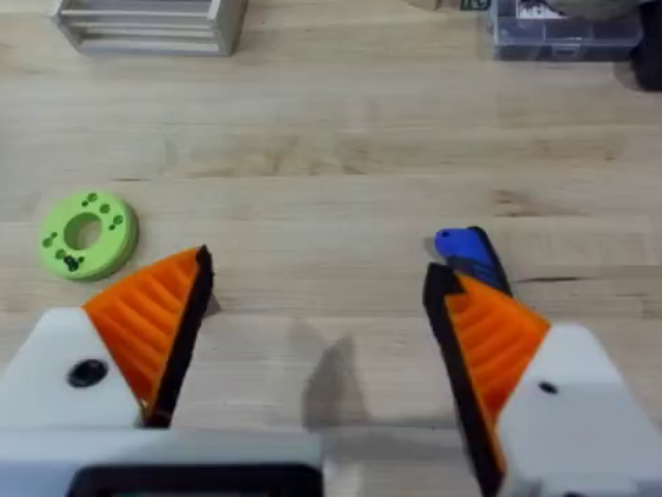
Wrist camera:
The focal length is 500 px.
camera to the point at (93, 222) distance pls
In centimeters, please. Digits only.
48.0
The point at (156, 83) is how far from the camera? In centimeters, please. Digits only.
53.7
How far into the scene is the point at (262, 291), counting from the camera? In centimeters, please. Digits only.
45.0
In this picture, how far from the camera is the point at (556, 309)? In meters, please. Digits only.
0.427
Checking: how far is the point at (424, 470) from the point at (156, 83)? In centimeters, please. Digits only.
45.8
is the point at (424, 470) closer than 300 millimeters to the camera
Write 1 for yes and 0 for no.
0
